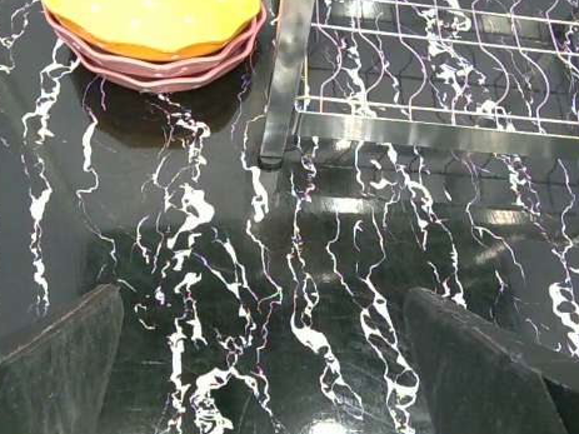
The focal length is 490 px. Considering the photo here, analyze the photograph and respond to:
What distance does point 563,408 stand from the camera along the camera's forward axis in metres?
0.07

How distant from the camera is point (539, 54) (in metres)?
0.53

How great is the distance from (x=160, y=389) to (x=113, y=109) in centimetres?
24.8

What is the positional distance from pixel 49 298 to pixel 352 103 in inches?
12.36

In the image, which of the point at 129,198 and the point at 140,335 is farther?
the point at 129,198

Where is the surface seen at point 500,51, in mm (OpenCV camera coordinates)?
(223, -174, 526)

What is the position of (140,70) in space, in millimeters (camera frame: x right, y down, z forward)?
(-123, -121, 404)

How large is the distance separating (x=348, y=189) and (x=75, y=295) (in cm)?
23.9

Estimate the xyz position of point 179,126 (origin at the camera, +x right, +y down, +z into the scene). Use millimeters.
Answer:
(-98, -80, 435)

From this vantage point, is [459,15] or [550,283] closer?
[550,283]

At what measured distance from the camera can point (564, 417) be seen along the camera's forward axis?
7.2 cm

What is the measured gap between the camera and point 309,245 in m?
0.40

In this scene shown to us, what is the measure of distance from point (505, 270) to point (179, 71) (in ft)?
1.06

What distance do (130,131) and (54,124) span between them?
6.6cm

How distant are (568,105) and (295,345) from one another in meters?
0.38

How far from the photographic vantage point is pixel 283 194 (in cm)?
41.9

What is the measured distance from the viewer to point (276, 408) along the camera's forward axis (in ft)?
1.13

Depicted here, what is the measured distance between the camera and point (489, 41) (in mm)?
530

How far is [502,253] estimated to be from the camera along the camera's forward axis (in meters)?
0.42

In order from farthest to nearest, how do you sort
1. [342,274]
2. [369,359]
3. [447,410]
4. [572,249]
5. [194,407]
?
[572,249]
[342,274]
[369,359]
[194,407]
[447,410]

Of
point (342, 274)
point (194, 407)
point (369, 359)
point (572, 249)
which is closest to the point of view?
point (194, 407)

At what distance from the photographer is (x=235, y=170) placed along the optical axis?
42.3 centimetres

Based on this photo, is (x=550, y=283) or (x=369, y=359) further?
(x=550, y=283)
